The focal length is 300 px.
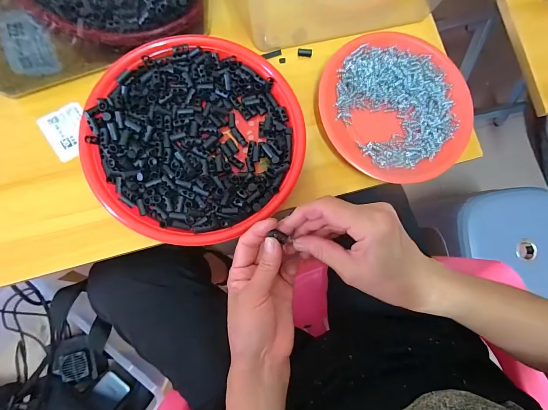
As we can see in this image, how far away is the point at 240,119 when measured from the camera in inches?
14.92

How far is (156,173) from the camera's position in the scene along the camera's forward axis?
1.128 feet

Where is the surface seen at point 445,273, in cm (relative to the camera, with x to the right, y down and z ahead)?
(15.2, 6.1, 25.7)

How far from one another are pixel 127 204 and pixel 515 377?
20.78 inches

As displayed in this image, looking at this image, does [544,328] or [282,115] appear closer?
[544,328]

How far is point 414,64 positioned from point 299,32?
0.16 m

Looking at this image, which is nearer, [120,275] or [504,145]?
[120,275]

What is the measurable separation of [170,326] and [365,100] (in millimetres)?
392

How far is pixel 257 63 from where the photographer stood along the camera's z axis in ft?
1.21

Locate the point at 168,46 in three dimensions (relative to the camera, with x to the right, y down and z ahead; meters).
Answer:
(-0.121, -0.185, 0.364)

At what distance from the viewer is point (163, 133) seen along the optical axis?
0.35 meters

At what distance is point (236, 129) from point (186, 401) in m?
0.35

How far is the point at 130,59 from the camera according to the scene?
1.178 feet

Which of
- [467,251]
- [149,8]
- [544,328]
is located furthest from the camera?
[467,251]

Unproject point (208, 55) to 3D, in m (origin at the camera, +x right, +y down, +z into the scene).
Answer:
(-0.077, -0.179, 0.370)

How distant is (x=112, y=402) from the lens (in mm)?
518

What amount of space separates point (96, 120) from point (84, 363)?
1.379ft

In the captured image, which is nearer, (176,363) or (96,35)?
(96,35)

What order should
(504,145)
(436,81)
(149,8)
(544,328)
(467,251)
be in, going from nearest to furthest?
(544,328) < (149,8) < (436,81) < (467,251) < (504,145)

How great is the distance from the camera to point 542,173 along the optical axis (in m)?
0.94

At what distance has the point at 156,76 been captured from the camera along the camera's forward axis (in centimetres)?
36.2

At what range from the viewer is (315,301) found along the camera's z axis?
54.8cm

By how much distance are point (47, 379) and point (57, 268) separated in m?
0.27
